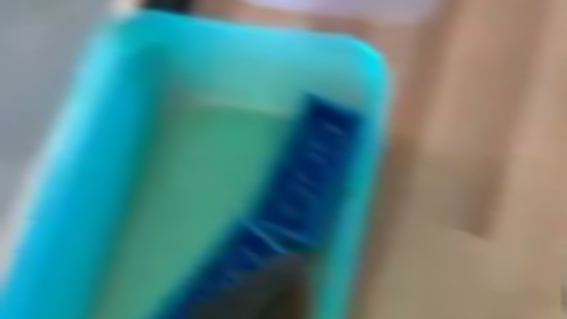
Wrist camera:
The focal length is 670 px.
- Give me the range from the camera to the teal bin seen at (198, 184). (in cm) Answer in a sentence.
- Its depth is about 33.1 cm.
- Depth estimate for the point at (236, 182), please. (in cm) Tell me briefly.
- Roughly 32.7 cm from the viewpoint.
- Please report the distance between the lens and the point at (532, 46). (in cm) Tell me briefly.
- Around 31.8 cm.
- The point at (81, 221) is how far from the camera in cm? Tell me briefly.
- Roughly 29.6 cm from the viewpoint.
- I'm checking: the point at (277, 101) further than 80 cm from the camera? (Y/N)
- N
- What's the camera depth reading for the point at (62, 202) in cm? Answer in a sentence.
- I'd say 28.4 cm.
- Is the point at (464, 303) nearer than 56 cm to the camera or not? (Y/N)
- Y
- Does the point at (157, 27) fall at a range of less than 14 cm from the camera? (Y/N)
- N
